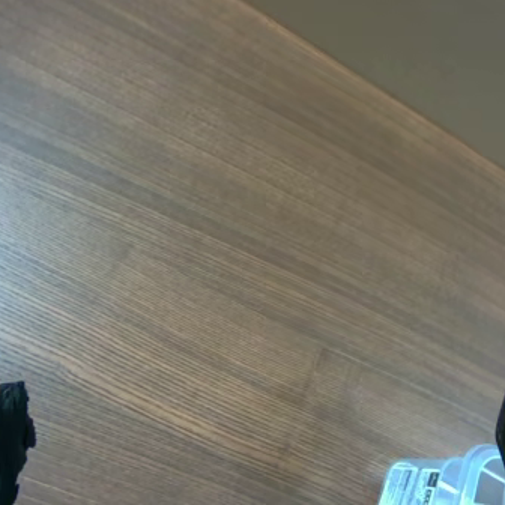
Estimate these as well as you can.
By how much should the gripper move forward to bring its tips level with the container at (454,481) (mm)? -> 122
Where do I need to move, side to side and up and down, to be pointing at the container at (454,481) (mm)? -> 111 right, then 184 down
